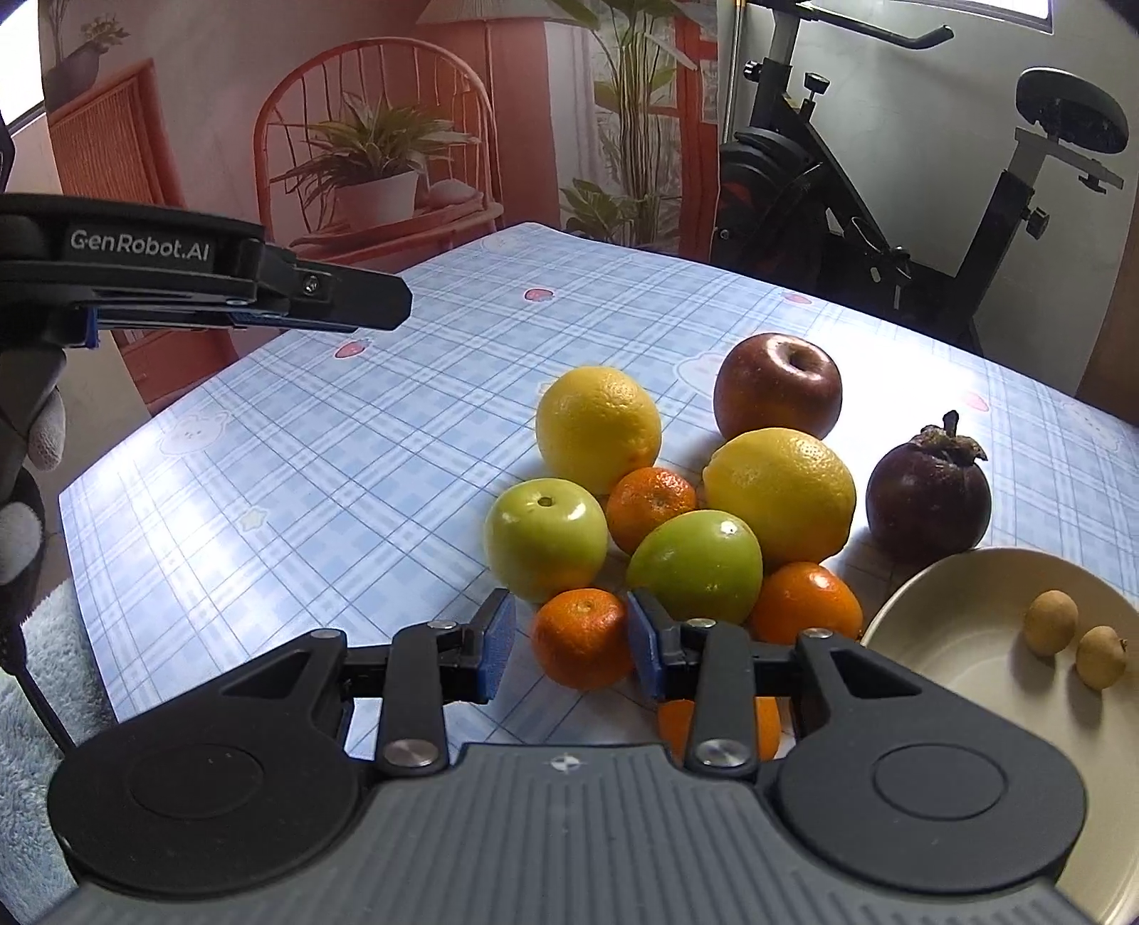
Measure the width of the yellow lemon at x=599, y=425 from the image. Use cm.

5.3 cm

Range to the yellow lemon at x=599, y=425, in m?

0.217 m

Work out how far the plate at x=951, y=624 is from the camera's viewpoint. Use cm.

16.5 cm

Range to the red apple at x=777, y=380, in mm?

222 mm

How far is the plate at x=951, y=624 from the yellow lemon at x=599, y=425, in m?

0.168 m

